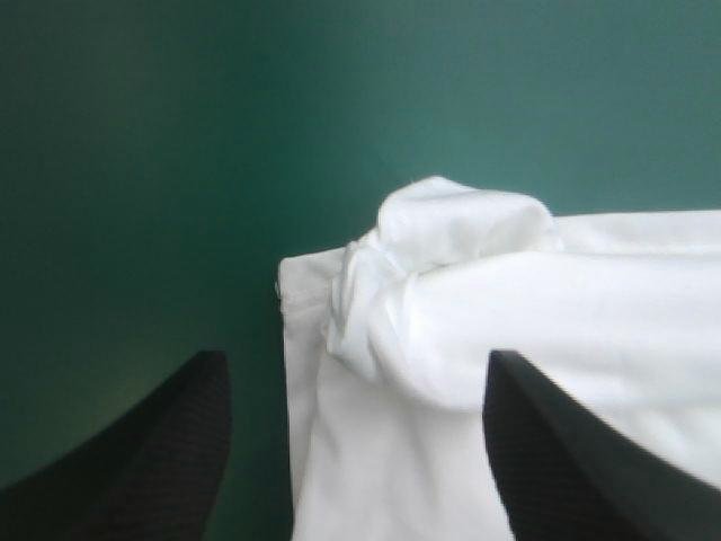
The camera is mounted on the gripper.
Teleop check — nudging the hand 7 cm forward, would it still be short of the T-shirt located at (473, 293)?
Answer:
Yes
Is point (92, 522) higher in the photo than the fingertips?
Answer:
No
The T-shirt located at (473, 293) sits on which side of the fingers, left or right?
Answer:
right
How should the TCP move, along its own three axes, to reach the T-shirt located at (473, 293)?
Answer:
Right by 5.0 cm, then down by 3.2 cm, then forward by 11.3 cm
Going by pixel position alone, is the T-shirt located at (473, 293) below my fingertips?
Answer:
No
